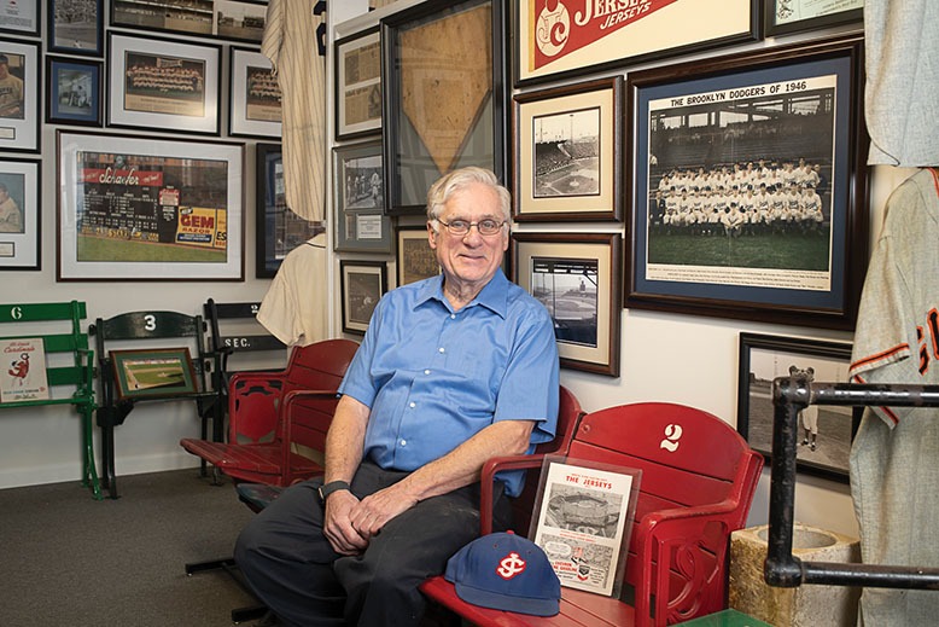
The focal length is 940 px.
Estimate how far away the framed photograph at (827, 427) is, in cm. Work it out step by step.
Edge pixels: (800, 336), (800, 472)
Actual size ≈ 29.5 cm
Size in pixels = 472 − 336 = 136 px
Depth = focal length × actual size ÷ size in pixels = 940 × 29.5 ÷ 136 = 203.9 cm
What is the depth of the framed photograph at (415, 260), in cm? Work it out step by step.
Edge pixels: (412, 228), (412, 283)
Actual size ≈ 20.0 cm
Size in pixels = 283 − 228 = 55 px
Depth = focal length × actual size ÷ size in pixels = 940 × 20.0 ÷ 55 = 341.8 cm
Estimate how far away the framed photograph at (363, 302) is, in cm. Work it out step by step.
Edge pixels: (359, 260), (361, 335)
Actual size ≈ 30.3 cm
Size in pixels = √((361 − 359)² + (335 − 260)²) = 75 px
Depth = focal length × actual size ÷ size in pixels = 940 × 30.3 ÷ 75 = 379.8 cm
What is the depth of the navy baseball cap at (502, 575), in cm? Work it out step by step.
Edge pixels: (445, 568), (561, 586)
Actual size ≈ 25.3 cm
Size in pixels = √((561 − 445)² + (586 − 568)²) = 117 px
Depth = focal length × actual size ÷ size in pixels = 940 × 25.3 ÷ 117 = 203.3 cm
